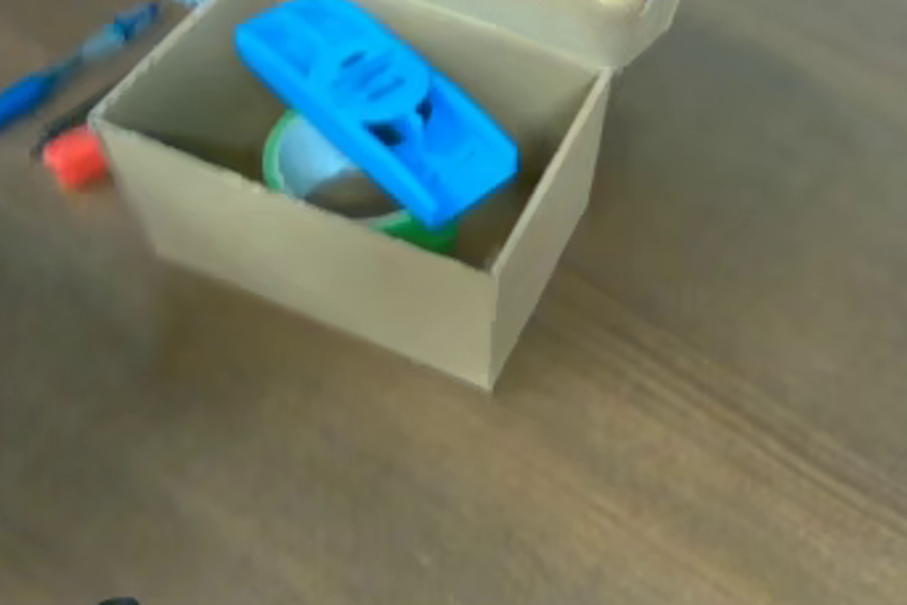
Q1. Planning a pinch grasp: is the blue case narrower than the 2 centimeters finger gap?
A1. No.

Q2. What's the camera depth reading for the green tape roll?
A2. About 41.8 centimeters.

